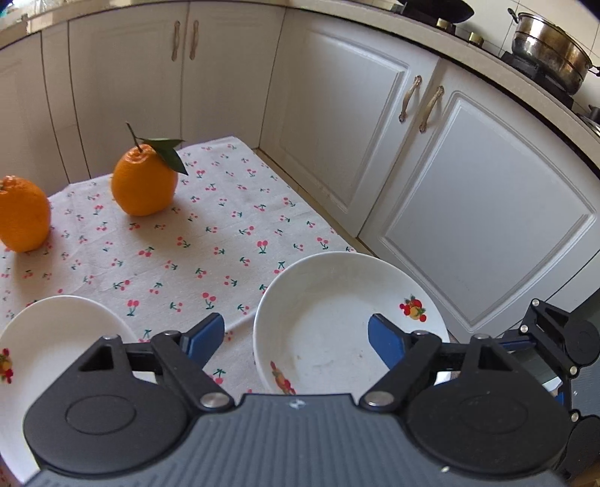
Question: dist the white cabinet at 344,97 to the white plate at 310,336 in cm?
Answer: 77.6 centimeters

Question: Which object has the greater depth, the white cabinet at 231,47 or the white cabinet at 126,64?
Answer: The white cabinet at 231,47

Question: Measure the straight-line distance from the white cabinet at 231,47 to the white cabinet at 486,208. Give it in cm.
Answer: 95.5 centimeters

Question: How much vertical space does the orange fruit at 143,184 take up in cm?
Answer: 7.6 centimeters

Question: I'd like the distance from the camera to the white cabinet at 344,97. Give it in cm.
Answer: 77.0 centimeters

